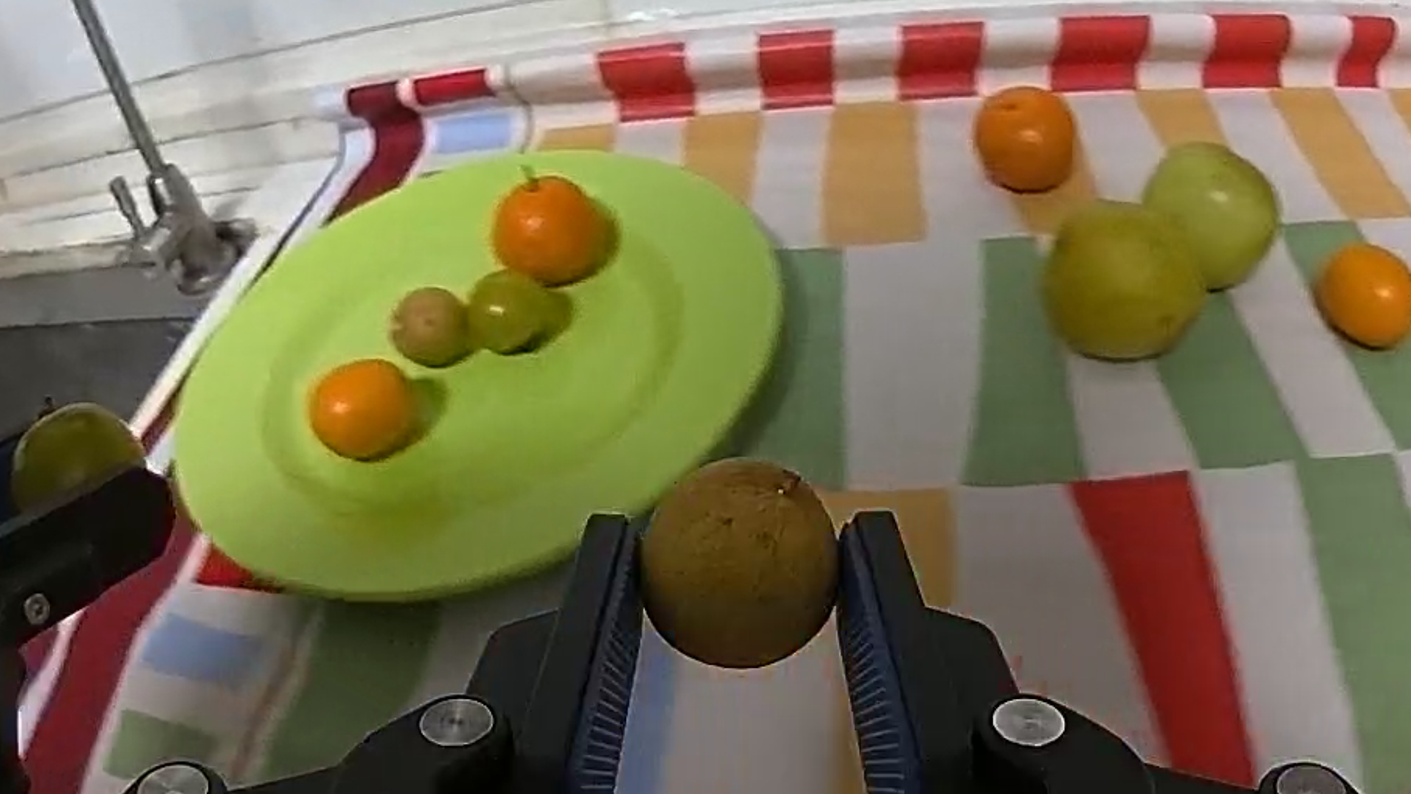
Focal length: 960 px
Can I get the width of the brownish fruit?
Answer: 0.023 metres
